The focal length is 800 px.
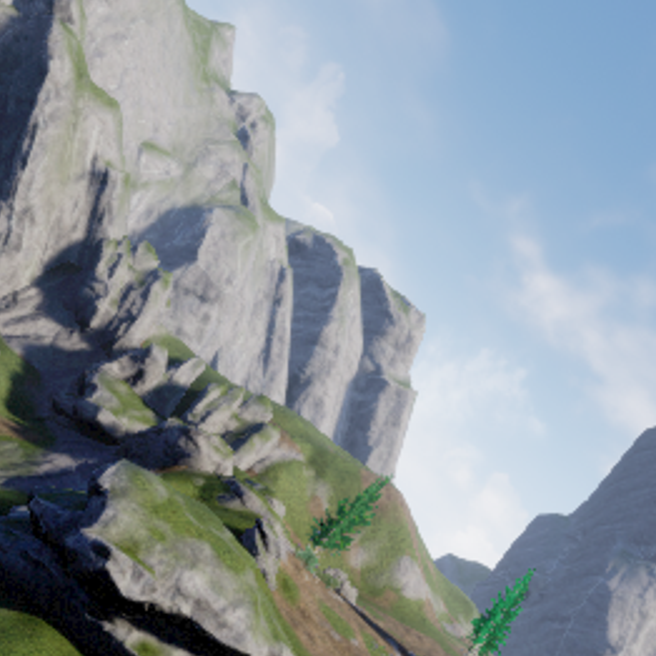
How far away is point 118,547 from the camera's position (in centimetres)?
3501

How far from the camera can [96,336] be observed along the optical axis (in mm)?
82983

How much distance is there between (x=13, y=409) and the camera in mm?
69642

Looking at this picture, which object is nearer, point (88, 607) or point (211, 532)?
point (88, 607)

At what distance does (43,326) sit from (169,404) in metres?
14.4

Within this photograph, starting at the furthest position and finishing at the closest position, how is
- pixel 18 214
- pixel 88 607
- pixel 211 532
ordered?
pixel 18 214, pixel 211 532, pixel 88 607

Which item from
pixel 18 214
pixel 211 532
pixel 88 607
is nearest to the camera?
pixel 88 607

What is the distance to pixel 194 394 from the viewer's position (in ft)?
268

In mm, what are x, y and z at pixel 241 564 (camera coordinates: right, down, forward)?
(-4016, 11826, 39874)

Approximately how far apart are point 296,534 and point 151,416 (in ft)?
52.9

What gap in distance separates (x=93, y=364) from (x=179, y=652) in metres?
43.3

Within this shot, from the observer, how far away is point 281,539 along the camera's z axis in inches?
2260

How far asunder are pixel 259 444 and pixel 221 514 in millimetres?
19829

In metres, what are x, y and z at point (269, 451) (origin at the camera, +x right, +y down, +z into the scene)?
(-4.91, 11.69, 74.72)

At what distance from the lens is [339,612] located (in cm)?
5601

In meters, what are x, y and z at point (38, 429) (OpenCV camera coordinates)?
(-22.33, 8.47, 67.88)

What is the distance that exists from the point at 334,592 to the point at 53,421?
27.7 metres

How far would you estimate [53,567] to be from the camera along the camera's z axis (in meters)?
37.8

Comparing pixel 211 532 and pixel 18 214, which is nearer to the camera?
pixel 211 532

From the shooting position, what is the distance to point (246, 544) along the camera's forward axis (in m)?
49.7

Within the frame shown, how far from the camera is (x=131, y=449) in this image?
64.2 m

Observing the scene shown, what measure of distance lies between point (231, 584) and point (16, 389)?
133 feet
